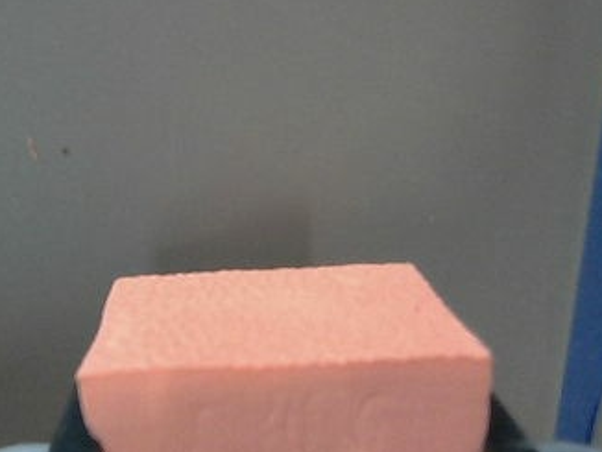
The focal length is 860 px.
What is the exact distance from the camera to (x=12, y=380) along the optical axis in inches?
7.68

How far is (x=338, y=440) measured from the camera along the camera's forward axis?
122 mm

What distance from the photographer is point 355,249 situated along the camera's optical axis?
0.198 metres

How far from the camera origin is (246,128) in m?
0.191

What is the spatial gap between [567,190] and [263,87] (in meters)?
0.072

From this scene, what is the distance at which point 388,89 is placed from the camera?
0.193 m

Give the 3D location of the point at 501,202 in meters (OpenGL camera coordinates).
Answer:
(0.045, 0.005, -0.199)

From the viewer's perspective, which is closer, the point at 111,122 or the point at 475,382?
the point at 475,382

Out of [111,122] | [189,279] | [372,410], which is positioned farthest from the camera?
[111,122]

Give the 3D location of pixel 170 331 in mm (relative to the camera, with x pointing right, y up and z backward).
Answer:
(-20, -16, -133)

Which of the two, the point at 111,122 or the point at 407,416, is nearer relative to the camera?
the point at 407,416

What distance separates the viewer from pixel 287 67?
0.623 feet

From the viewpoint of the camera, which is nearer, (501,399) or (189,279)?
(189,279)

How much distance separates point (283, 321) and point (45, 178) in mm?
80

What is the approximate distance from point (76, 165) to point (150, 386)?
84mm

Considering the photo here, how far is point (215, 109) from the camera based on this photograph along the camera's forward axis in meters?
0.190

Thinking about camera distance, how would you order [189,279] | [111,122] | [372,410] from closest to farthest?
1. [372,410]
2. [189,279]
3. [111,122]

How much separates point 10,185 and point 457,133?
3.95 inches

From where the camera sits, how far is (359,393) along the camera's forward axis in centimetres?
12.2

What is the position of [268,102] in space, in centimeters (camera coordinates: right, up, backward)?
(-0.7, 2.7, -19.1)

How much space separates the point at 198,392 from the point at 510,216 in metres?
0.104

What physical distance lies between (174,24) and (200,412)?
97 mm

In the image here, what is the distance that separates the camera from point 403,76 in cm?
19.3
